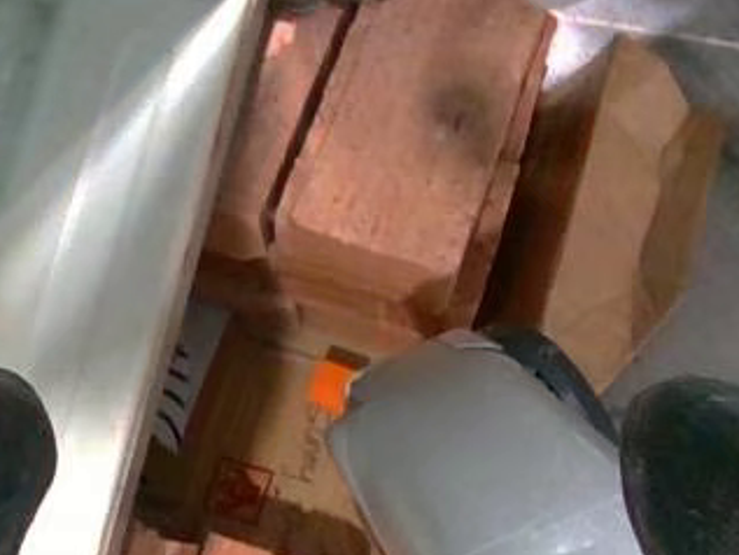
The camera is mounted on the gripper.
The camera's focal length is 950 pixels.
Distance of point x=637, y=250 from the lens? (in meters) Around 0.634m.
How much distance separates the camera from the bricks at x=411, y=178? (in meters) The depth is 0.484m.
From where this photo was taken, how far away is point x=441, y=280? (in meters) Roughly 0.480m.
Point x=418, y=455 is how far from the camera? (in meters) It's 0.246m away.
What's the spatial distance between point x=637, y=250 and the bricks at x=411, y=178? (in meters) I get 0.216m.
